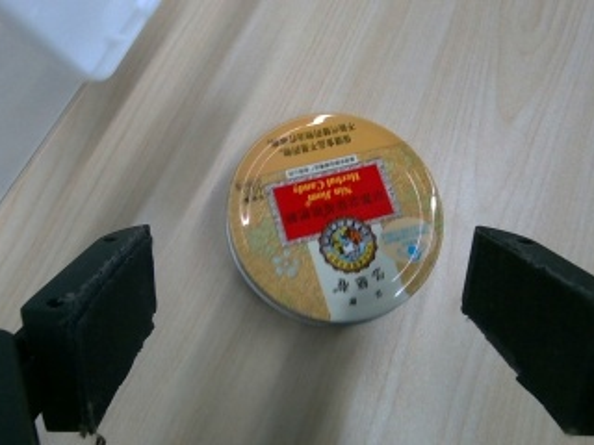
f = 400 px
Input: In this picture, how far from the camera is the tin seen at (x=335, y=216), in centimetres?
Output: It's roughly 12.7 cm from the lens.
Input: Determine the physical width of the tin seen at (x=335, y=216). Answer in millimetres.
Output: 69 mm
